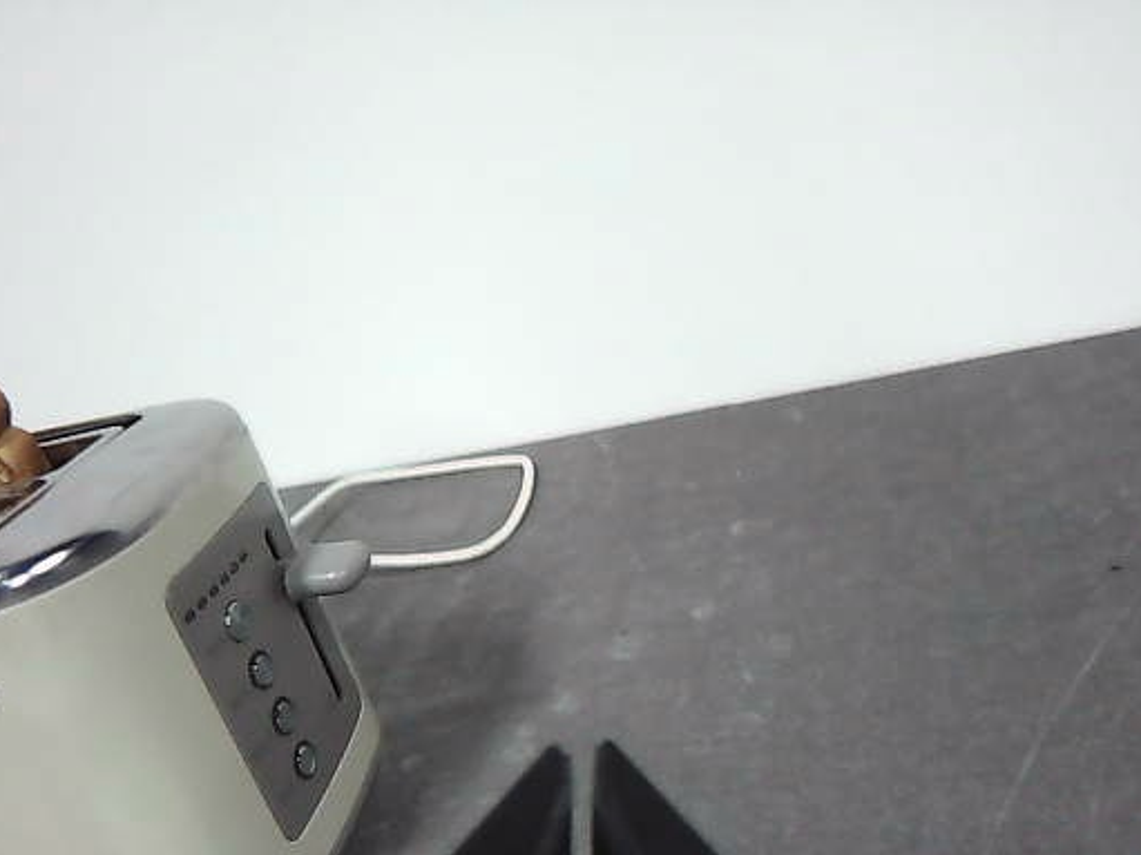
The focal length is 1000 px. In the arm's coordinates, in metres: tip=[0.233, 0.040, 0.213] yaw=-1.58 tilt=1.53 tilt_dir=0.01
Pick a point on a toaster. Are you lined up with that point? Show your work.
Toaster: at (88, 717)
Going straight down, the gripper lands: below the image
Gap right in the image ~ -0.171 m
Gap up in the image ~ 0.158 m
Image right, in the arm's axes = (cos(yaw), sin(yaw)) = (cos(-1.58), sin(-1.58)) = (-0.009, -1.000)
Image up, in the arm's axes = (-sin(yaw), cos(yaw)) = (1.000, -0.009)
Move = gap right * image right + gap up * image up = -0.171 * (-0.009, -1.000) + 0.158 * (1.000, -0.009) = (0.160, 0.170) m
New position = tip + move = (0.233, 0.040) + (0.160, 0.170) = (0.393, 0.210) m
Distance to move = sqrt(0.160**2 + 0.170**2) = 0.233 m
Lined up (within 0.02 m)? 0.233 >= 0.02, so no
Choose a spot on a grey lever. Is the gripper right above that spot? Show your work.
Grey lever: at (327, 570)
Going straight down, the gripper lands: below the image
Gap right in the image ~ -0.116 m
Gap up in the image ~ 0.238 m
Image right, in the arm's axes = (cos(yaw), sin(yaw)) = (cos(-1.58), sin(-1.58)) = (-0.009, -1.000)
Image up, in the arm's axes = (-sin(yaw), cos(yaw)) = (1.000, -0.009)
Move = gap right * image right + gap up * image up = -0.116 * (-0.009, -1.000) + 0.238 * (1.000, -0.009) = (0.239, 0.114) m
New position = tip + move = (0.233, 0.040) + (0.239, 0.114) = (0.472, 0.154) m
Distance to move = sqrt(0.239**2 + 0.114**2) = 0.265 m
Lined up (within 0.02 m)? 0.265 >= 0.02, so no
